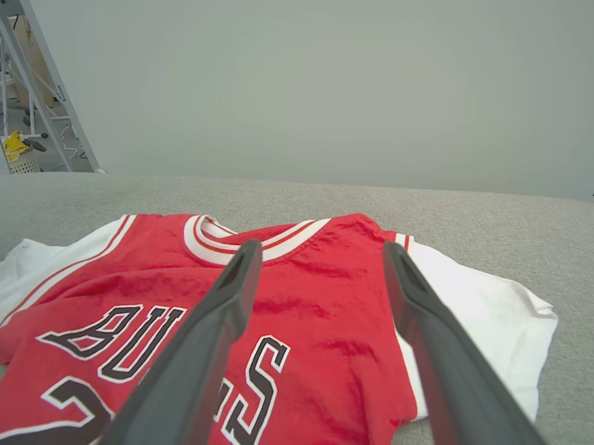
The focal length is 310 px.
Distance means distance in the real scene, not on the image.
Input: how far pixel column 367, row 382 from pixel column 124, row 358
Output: approximately 0.163 m
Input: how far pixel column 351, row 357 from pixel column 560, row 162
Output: approximately 0.590 m
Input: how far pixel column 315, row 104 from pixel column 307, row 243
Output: approximately 0.395 m
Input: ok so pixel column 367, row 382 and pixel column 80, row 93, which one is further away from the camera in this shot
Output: pixel column 80, row 93
